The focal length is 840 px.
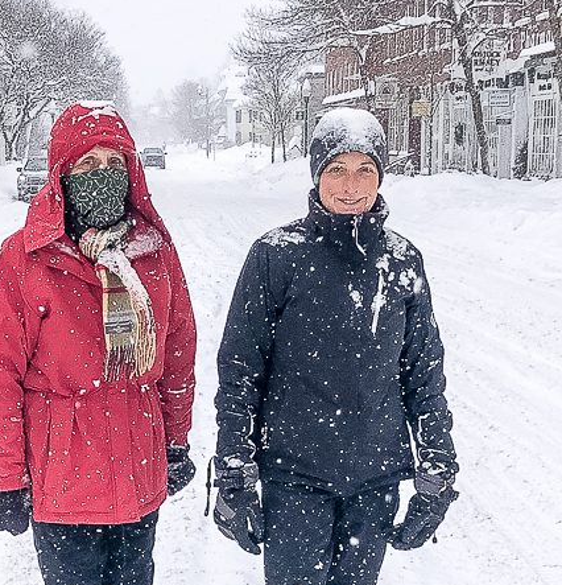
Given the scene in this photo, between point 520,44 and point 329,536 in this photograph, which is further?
point 520,44

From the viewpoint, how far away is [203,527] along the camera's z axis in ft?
13.4

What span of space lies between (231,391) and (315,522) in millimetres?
410

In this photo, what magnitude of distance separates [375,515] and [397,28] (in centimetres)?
2096

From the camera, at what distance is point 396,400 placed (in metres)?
2.42

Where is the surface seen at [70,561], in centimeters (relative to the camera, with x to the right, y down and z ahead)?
(-58, 73, 232)

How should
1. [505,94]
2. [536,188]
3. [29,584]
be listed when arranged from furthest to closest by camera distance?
[505,94] > [536,188] > [29,584]

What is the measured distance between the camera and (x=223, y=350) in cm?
231

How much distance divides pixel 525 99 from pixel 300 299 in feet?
83.9

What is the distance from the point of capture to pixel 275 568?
2334mm

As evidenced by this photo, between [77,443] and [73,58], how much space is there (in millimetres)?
49865

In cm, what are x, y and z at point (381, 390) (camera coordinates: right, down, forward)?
(27, 26, 235)

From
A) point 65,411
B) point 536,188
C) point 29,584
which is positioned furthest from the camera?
point 536,188

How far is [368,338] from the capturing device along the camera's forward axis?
2.30 meters

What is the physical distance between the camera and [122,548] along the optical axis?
2.42 metres

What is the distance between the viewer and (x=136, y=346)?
228 cm

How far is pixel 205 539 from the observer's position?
3.95m

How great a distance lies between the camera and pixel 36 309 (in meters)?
2.23

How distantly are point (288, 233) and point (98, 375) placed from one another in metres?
0.65

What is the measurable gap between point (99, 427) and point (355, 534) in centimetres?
77

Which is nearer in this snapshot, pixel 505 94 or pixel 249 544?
pixel 249 544

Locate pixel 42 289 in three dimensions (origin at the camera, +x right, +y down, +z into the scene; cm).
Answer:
(-64, -1, 222)

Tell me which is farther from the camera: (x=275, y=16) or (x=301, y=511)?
(x=275, y=16)
